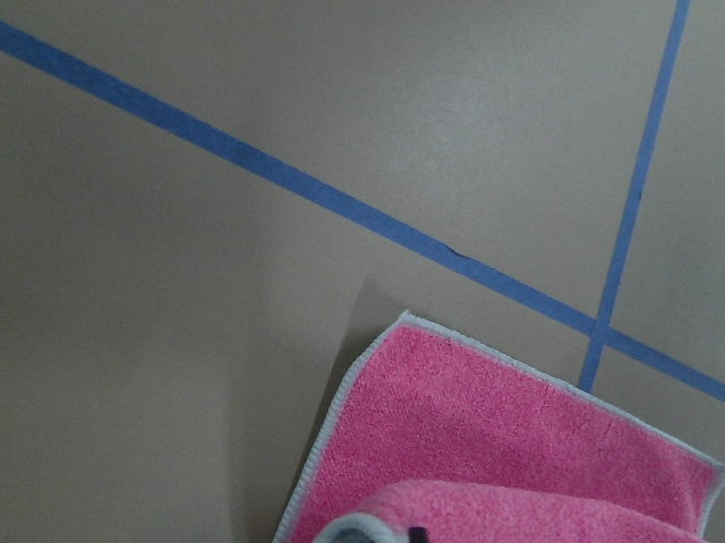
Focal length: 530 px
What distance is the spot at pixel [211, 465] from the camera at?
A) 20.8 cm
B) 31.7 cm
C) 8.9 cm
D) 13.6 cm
A)
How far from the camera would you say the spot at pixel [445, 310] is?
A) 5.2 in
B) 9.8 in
B)
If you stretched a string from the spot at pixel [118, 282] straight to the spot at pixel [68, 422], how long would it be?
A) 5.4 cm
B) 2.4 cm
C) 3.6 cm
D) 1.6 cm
A)
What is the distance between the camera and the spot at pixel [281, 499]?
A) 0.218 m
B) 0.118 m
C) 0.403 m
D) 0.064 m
A)
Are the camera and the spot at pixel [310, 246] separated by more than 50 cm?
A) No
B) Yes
A)
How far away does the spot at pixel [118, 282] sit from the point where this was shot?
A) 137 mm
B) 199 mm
B)
